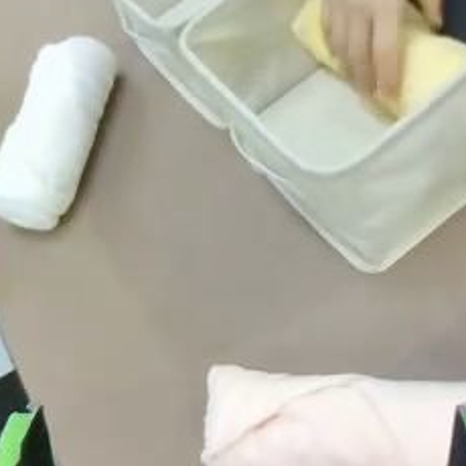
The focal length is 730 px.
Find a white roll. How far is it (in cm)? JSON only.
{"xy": [29, 189], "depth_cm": 67.3}
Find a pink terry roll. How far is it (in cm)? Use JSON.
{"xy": [363, 442], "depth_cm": 44.1}
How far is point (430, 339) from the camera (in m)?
0.537
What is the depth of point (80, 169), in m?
0.719
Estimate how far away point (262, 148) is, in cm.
54.3
